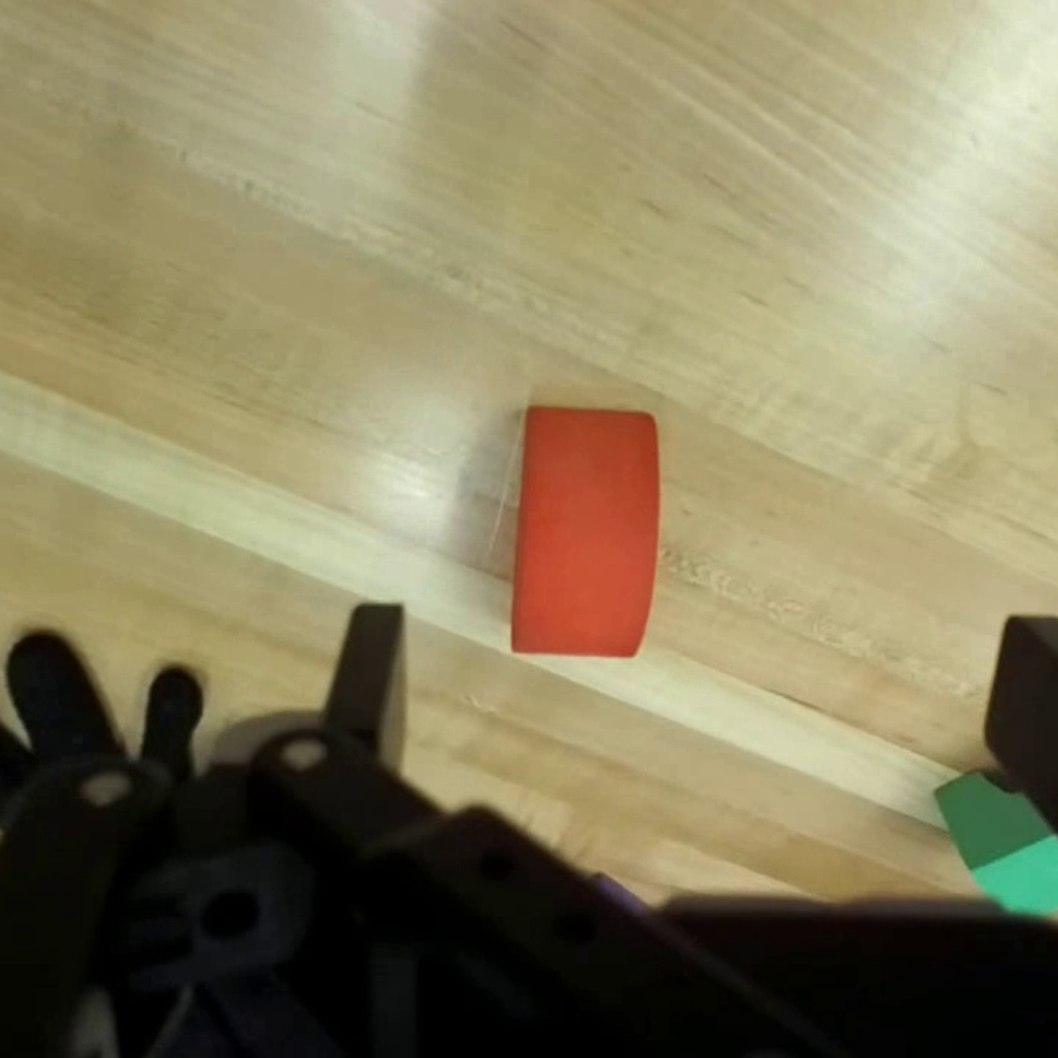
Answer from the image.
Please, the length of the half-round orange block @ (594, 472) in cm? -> 6.7
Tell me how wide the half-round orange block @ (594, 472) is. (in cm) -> 3.6
